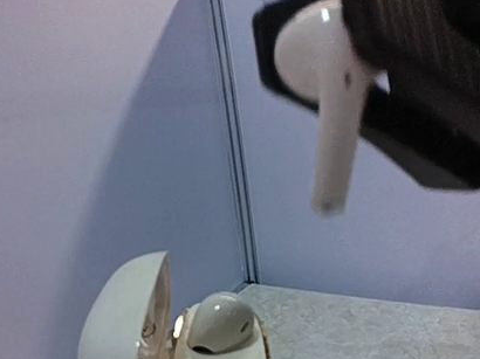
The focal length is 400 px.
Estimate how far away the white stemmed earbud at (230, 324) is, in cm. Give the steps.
Actual size ≈ 1.4 cm
Edge pixels: (194, 318), (252, 328)
Size in pixels = sqrt((252 - 194)^2 + (328 - 318)^2) = 59 px
Distance = focal length * actual size / size in pixels = 400 * 1.4 / 59 = 9.5 cm
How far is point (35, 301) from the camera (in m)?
0.611
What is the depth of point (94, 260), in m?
0.706
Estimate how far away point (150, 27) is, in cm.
77.7
